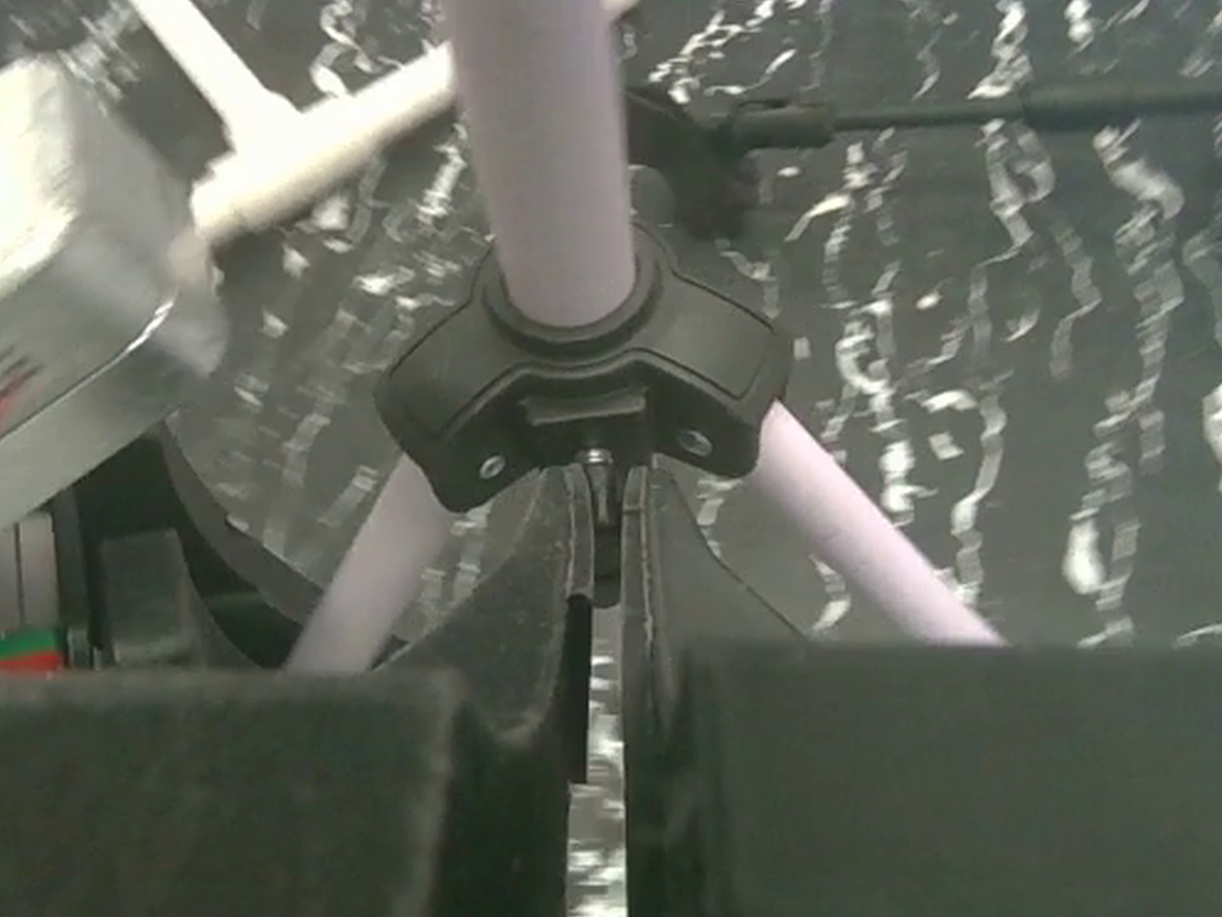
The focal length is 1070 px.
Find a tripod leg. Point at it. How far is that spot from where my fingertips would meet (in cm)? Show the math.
Where the fingertips would meet: pixel (573, 483), depth ~ 14.9 cm
Tripod leg: pixel (407, 528), depth ~ 17.2 cm
Ahead = object depth - fingertip depth = 17.2 - 14.9 = 2.3 cm
Right of the fingertips ~ -2.8 cm
Down from the fingertips ~ 1.0 cm
Total distance = sqrt(ahead**2 + right**2 + down**2) = sqrt(2.3**2 + (-2.8)**2 + 1.0**2) = 3.8 cm
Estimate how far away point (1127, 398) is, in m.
0.42
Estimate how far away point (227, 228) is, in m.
0.47
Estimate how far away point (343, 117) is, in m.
0.48
